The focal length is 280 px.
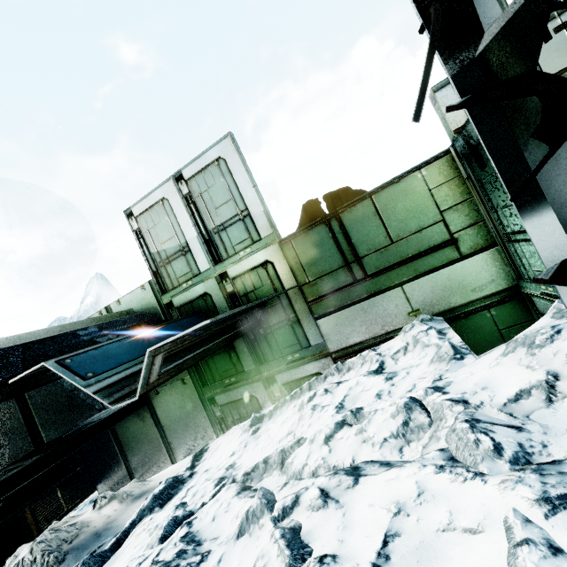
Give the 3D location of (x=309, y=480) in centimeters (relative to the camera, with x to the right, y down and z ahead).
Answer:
(24, 182, 261)

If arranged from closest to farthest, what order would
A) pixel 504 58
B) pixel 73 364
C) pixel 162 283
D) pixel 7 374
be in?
pixel 504 58, pixel 73 364, pixel 7 374, pixel 162 283

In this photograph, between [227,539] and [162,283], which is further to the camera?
[162,283]

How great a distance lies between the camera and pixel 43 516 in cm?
784

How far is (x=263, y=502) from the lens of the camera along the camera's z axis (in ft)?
8.43

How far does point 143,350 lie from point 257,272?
2.80 metres

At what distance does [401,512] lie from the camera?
70.1 inches

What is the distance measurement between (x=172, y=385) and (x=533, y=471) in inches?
299

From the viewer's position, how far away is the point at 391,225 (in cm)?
526

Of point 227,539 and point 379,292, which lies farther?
point 379,292

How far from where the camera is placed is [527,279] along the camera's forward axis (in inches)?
172

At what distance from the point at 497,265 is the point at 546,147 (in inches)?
159

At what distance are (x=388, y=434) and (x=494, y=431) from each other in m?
0.99

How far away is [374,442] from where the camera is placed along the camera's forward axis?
108 inches

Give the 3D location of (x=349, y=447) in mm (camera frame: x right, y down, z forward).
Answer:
(693, 1725, 2977)

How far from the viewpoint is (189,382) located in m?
7.37

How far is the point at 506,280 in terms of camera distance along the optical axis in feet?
15.6

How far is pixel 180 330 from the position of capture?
5.79 metres

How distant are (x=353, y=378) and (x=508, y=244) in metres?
3.21

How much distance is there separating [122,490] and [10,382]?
4.42 meters

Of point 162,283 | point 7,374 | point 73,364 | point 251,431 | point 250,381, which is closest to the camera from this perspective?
point 73,364

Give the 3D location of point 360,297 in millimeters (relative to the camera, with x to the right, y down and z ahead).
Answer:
(1508, 270, 5578)

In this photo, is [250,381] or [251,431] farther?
[250,381]
